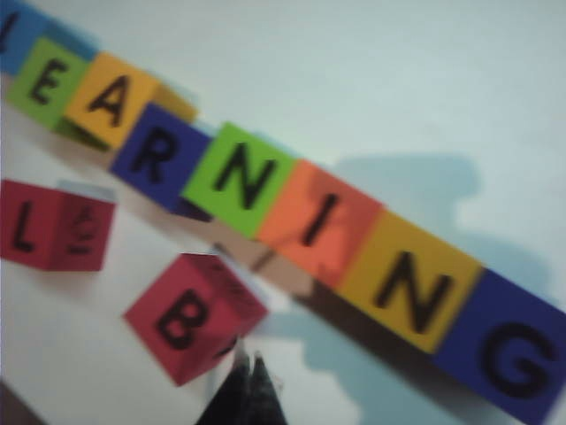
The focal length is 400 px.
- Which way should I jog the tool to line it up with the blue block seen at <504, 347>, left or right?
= right
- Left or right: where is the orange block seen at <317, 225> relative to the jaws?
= right
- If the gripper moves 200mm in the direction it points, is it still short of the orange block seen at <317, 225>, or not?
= Nope
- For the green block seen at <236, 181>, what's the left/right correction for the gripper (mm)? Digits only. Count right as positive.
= -22
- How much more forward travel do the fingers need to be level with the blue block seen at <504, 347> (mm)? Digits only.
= 61
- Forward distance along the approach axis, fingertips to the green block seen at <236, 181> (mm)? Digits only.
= 134
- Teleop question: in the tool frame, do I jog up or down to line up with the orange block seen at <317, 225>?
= down
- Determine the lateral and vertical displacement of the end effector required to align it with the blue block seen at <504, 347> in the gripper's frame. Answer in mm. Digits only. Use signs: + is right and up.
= (103, -63)
